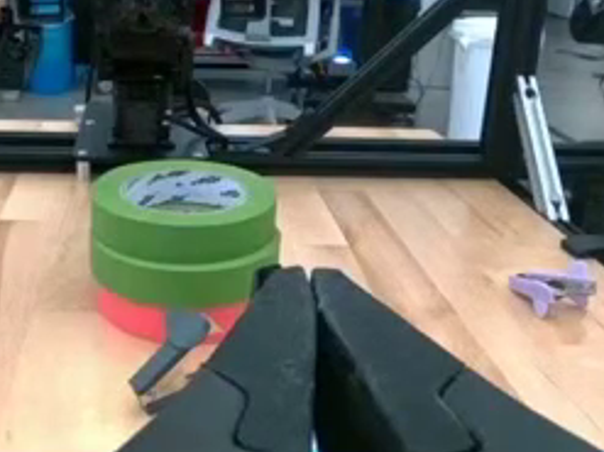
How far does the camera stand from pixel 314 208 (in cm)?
69.8

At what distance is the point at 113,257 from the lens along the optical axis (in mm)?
465

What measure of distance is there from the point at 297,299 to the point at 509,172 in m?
0.752

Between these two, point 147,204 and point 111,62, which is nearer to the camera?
point 147,204

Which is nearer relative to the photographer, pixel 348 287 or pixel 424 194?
pixel 348 287

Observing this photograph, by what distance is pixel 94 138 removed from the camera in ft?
2.412

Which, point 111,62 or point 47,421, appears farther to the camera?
point 111,62

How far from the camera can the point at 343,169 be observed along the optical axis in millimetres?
792

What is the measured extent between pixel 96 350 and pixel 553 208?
458 mm

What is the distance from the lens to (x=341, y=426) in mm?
85

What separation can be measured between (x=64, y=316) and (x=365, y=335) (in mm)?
431

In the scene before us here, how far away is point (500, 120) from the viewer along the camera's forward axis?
0.801 metres

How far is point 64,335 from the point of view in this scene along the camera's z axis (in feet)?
1.521

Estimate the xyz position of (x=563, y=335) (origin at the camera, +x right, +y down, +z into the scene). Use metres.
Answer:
(0.167, 0.070, 0.528)

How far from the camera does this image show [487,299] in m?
0.567

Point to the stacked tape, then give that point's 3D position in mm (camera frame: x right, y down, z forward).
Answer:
(184, 226), at (-68, 0, 453)

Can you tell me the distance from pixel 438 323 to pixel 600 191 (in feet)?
1.265

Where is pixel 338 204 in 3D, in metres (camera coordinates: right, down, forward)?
(0.031, -0.021, 0.718)
